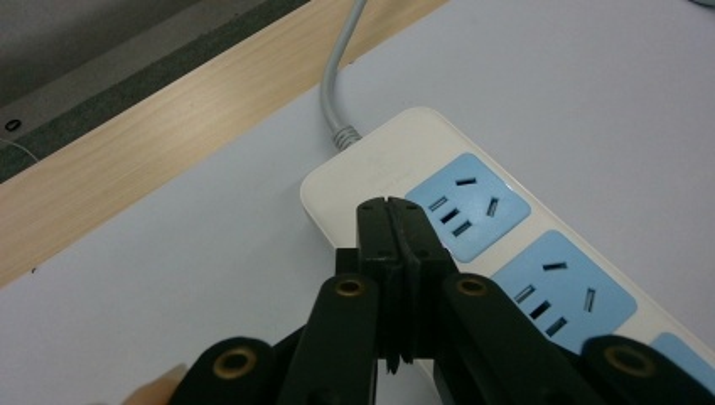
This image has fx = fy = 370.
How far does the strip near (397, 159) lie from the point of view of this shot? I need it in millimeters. Maybe 148 mm.
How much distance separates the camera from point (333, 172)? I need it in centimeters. Maybe 14.9 cm.
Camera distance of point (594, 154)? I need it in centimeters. Depth: 17.3 cm.
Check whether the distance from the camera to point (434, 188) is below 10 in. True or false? true
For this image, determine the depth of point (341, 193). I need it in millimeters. Approximately 144 mm.
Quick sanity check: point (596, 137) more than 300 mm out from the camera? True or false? false
